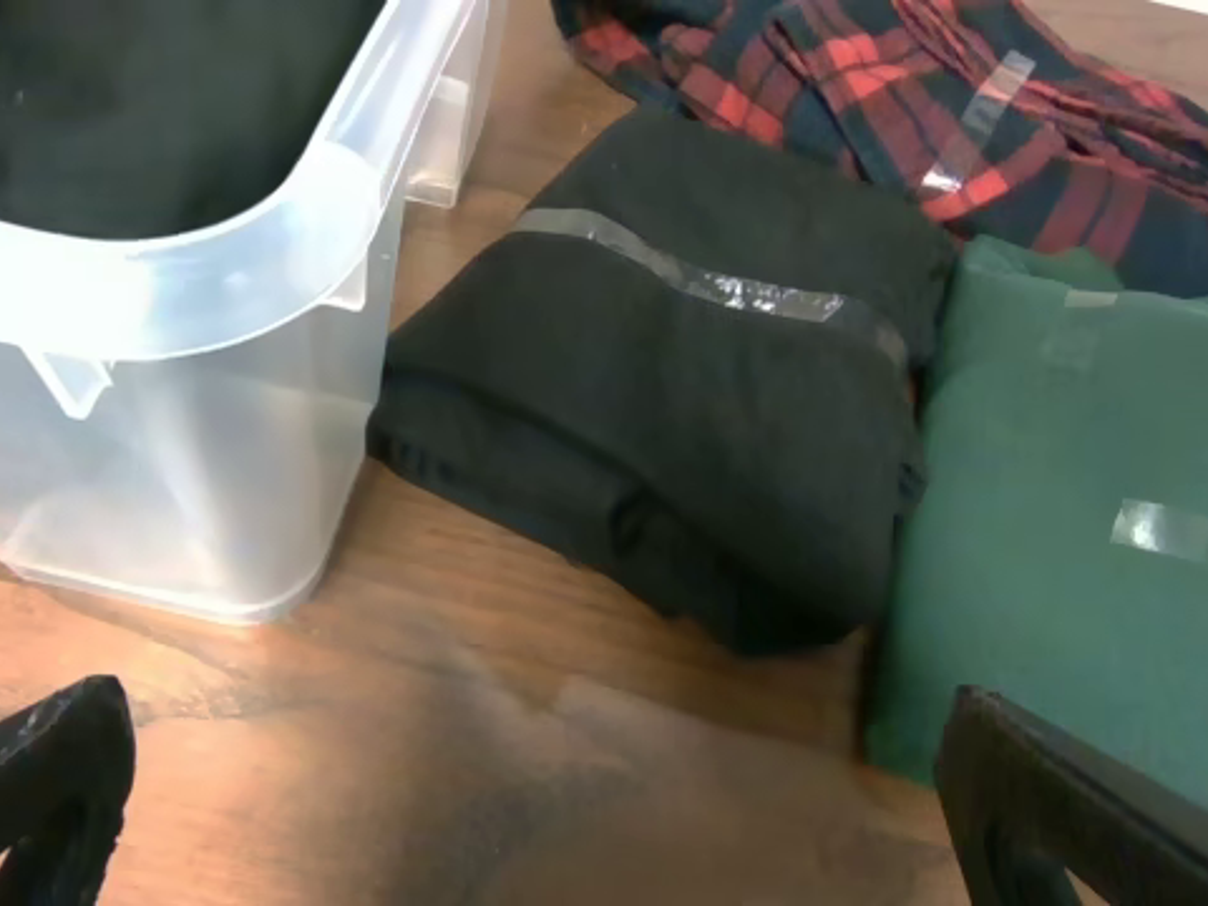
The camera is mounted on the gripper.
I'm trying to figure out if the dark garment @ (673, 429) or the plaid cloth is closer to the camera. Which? the dark garment
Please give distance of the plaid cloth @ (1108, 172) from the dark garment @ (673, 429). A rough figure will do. 21 cm
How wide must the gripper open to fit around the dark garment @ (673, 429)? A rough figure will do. 13 cm
